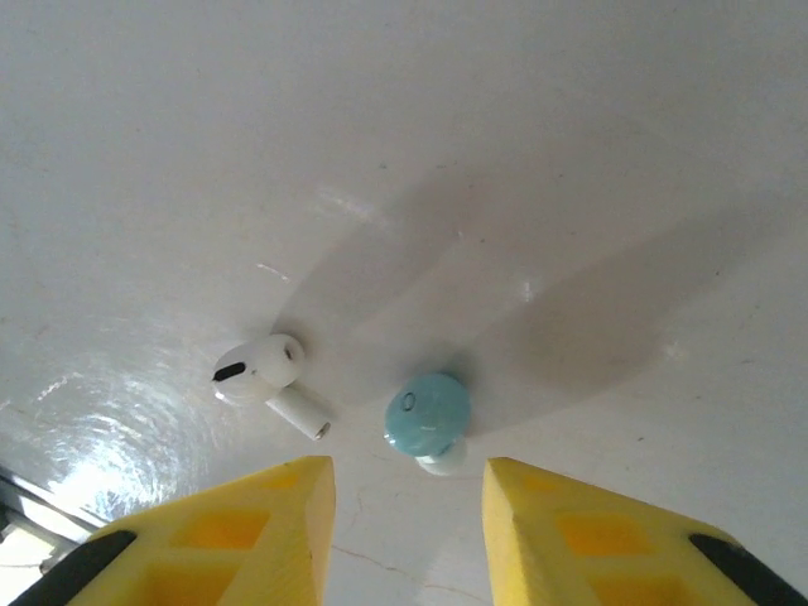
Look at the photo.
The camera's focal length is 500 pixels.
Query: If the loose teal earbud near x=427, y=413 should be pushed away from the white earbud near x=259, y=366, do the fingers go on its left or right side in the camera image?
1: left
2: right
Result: 1
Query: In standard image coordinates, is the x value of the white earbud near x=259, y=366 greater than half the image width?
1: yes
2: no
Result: 2
